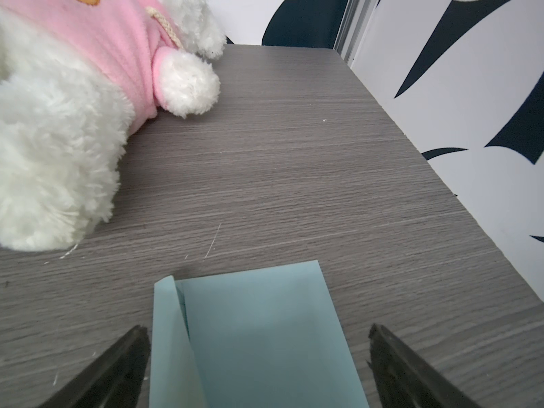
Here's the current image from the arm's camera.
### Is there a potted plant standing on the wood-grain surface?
No, there is no potted plant on the surface.

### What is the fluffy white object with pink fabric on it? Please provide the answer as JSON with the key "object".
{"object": "plush toy"}

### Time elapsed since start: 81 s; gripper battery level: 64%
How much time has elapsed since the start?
81 seconds

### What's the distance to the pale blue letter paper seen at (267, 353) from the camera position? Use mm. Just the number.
126

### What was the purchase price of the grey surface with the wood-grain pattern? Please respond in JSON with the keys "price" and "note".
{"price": null, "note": "The price cannot be determined from the photo."}

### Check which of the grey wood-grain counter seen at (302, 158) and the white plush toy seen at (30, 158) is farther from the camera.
grey wood-grain counter

